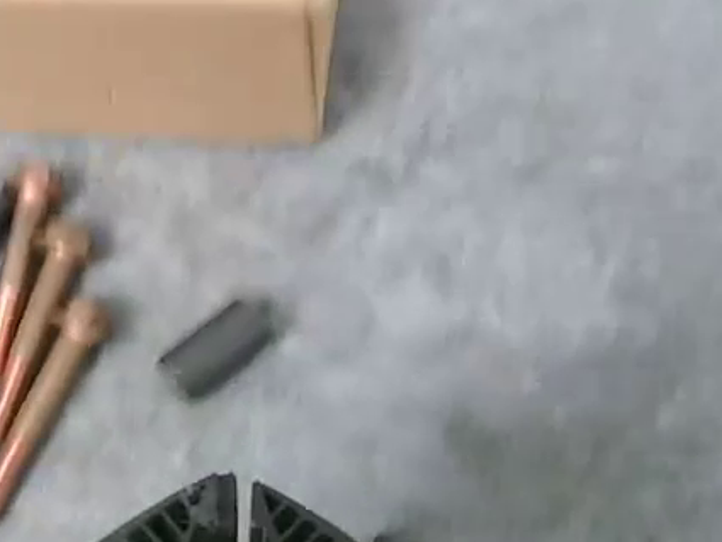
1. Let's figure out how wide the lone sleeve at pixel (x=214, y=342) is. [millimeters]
17 millimeters
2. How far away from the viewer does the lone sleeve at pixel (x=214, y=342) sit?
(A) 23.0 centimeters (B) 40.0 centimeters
(A)
